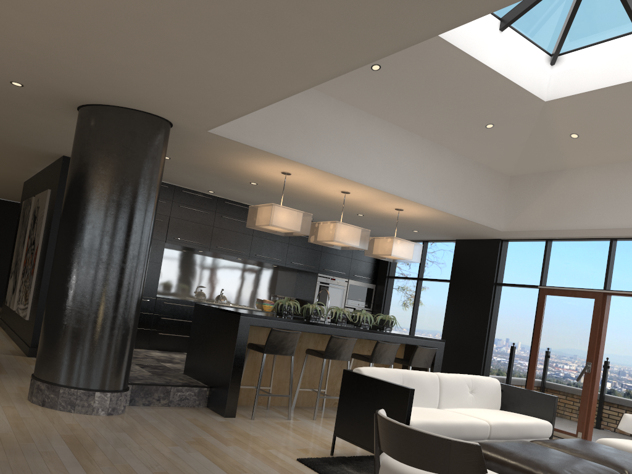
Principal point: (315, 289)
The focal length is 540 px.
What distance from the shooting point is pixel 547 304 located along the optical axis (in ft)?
25.4

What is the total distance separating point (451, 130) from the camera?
671 cm

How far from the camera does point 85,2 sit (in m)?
3.06

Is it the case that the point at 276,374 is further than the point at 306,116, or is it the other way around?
the point at 276,374

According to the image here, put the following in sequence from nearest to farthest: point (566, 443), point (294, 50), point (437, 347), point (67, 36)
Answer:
point (294, 50)
point (67, 36)
point (566, 443)
point (437, 347)

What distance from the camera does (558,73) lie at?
600cm

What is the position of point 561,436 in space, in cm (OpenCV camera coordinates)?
(329, 196, 728)

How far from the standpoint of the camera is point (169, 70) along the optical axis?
12.6 ft

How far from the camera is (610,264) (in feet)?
23.5

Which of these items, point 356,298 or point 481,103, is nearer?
point 481,103

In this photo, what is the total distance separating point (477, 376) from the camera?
5.53 meters

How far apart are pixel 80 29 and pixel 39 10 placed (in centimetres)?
24

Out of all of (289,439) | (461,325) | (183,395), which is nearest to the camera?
(289,439)

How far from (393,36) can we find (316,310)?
3841 mm

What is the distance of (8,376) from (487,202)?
6.37 meters

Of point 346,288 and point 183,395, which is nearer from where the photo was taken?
point 183,395

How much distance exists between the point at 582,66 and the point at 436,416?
4098mm

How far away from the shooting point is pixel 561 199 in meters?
7.21

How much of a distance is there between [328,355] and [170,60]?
139 inches

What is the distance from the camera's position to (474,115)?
21.0ft

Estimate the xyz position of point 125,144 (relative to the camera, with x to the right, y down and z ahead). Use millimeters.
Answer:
(-1696, -1292, 4853)

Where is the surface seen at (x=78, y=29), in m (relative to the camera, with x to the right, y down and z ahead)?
(-1.49, -1.63, 3.43)

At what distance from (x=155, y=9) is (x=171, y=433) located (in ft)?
10.5
